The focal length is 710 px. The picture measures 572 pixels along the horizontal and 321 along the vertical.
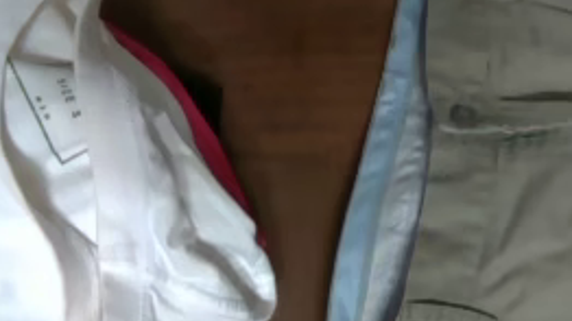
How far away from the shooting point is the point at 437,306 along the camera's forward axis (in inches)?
15.16

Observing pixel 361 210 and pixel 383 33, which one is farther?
pixel 383 33

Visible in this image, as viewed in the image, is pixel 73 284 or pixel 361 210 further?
pixel 361 210

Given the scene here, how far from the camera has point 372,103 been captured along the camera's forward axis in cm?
43.1

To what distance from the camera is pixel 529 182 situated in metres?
0.40

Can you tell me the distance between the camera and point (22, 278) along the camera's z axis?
29.1 cm

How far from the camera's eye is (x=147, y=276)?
0.31 meters

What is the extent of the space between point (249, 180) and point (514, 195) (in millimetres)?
153

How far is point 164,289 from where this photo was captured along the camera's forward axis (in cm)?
31.3

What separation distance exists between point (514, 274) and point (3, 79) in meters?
0.27

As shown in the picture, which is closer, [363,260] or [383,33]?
[363,260]

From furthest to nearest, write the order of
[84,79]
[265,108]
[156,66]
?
[265,108] → [156,66] → [84,79]

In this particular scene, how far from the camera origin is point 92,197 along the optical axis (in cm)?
30.0

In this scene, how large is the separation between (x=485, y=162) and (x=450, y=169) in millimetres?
21

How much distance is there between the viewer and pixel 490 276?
1.266ft

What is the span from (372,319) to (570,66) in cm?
18.9

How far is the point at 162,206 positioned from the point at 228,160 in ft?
0.32

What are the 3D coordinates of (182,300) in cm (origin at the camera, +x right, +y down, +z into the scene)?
(-4.6, 6.3, 31.8)

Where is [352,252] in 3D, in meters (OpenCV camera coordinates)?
(0.038, 0.052, 0.401)

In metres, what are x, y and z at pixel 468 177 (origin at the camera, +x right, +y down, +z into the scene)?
(0.105, 0.010, 0.401)

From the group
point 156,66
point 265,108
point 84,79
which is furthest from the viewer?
point 265,108

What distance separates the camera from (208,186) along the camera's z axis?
0.33 m

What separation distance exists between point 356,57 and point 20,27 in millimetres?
204
